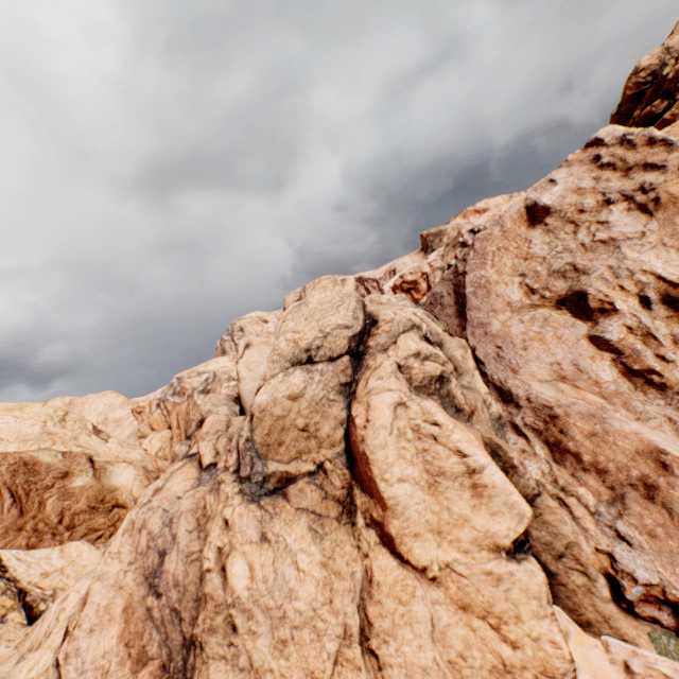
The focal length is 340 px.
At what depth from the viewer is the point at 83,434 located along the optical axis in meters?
37.2

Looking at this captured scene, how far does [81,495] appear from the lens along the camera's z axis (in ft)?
92.1

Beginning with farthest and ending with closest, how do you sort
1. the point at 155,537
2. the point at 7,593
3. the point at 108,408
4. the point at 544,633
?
the point at 108,408, the point at 7,593, the point at 155,537, the point at 544,633

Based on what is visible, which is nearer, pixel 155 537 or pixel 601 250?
pixel 601 250

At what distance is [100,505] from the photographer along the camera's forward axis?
2886 cm

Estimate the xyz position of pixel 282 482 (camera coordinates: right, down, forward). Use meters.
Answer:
(-1.18, 2.96, 7.05)

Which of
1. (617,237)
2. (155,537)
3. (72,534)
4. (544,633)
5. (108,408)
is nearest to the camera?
(544,633)

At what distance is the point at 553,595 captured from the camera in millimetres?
5340

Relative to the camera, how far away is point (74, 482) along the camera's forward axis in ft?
93.7

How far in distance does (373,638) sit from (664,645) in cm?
389

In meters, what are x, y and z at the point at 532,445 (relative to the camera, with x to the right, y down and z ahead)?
(3.66, 2.01, 6.45)

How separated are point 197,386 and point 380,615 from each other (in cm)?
5740

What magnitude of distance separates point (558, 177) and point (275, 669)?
10748mm

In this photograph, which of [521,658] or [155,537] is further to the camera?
[155,537]

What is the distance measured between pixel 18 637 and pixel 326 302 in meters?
24.2

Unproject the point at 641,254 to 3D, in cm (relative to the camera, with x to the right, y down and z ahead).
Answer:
(537, -152, 604)

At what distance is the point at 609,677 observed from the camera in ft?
14.9

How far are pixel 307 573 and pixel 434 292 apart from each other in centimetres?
706

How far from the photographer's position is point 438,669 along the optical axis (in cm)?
416

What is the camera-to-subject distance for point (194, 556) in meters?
6.84

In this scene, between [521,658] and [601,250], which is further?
[601,250]

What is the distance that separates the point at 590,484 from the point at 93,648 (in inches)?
347

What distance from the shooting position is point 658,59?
1089 cm
